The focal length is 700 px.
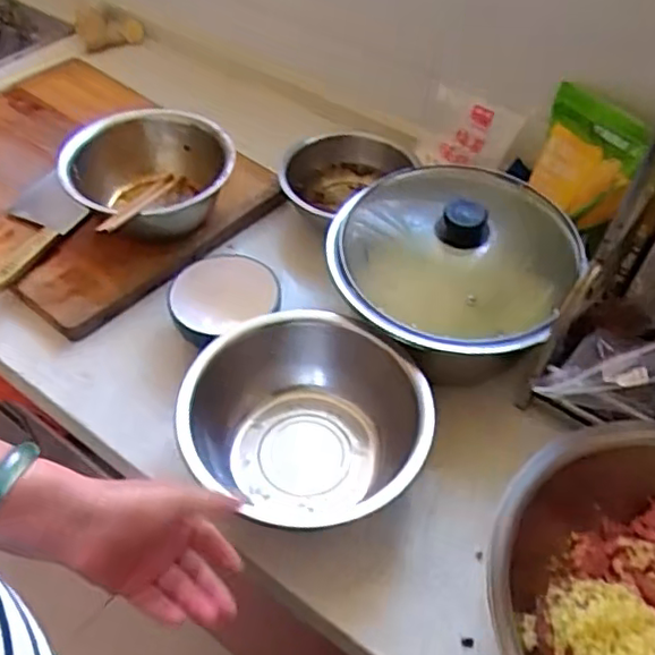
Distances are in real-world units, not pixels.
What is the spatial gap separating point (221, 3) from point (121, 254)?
48.7 cm

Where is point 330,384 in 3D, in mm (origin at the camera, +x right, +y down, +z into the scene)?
(3, 55, 670)

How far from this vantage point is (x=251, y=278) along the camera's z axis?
0.731 metres

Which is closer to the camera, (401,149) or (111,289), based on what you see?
(111,289)

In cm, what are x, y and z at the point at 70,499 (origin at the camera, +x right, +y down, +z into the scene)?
(-16.3, 10.9, 44.1)

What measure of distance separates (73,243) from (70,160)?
0.092 meters

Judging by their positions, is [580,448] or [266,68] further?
[266,68]

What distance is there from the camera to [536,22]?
2.969 ft

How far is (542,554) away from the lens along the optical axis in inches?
25.22

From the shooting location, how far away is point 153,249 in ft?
2.664

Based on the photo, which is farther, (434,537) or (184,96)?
(184,96)

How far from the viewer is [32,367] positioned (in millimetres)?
728

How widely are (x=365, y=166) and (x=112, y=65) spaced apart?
0.530m

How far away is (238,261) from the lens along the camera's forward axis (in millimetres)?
736

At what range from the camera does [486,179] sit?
0.764m

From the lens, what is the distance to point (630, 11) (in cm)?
83.8

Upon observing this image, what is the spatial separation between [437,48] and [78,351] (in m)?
0.767

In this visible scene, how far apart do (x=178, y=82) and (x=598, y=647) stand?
3.174 feet

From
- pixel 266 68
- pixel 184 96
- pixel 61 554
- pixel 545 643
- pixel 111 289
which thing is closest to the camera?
pixel 61 554

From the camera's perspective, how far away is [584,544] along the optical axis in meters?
0.599

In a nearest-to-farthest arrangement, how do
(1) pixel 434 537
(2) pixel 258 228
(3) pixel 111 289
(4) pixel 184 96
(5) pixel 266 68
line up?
(1) pixel 434 537, (3) pixel 111 289, (2) pixel 258 228, (5) pixel 266 68, (4) pixel 184 96

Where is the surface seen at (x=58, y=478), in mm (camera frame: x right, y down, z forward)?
(-173, 97, 447)

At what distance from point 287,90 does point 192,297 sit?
41.7cm
